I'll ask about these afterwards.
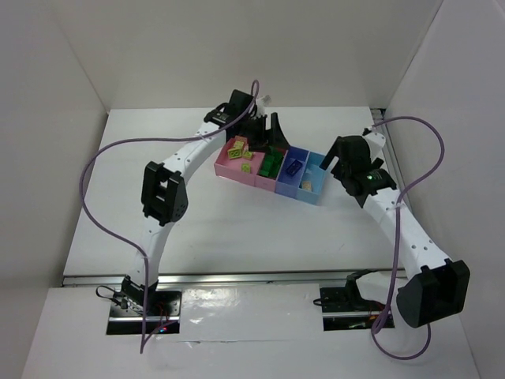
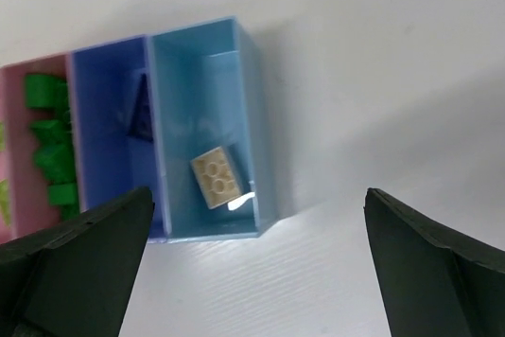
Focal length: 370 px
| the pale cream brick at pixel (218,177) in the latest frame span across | 3.3 cm |
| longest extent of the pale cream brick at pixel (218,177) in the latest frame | 4.8 cm |
